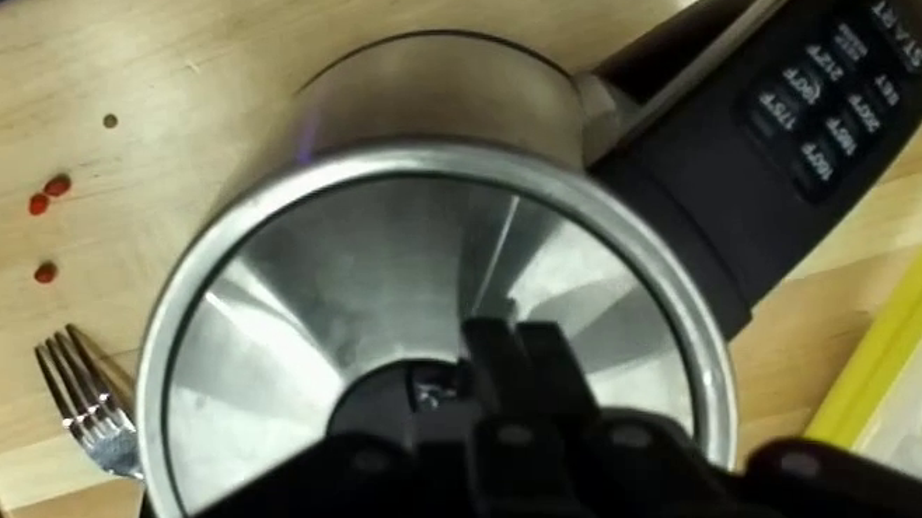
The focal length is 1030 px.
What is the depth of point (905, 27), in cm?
20.4
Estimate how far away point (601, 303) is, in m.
0.19
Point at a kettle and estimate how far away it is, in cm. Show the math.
Location: (479, 182)
Opposite edges: (141, 361), (885, 167)
Size in the image = √((885 - 141)² + (361 - 167)²) = 769 px
Physical size ≈ 14.9 cm
Depth = focal length · physical size / size in the image = 1030 · 14.9 / 769 = 20.0 cm
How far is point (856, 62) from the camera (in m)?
0.20
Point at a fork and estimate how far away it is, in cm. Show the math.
Location: (87, 403)
Opposite edges: (48, 339), (131, 478)
Size in the image = √((131 - 48)² + (478 - 339)²) = 162 px
Physical size ≈ 7.0 cm
Depth = focal length · physical size / size in the image = 1030 · 7.0 / 162 = 44.5 cm
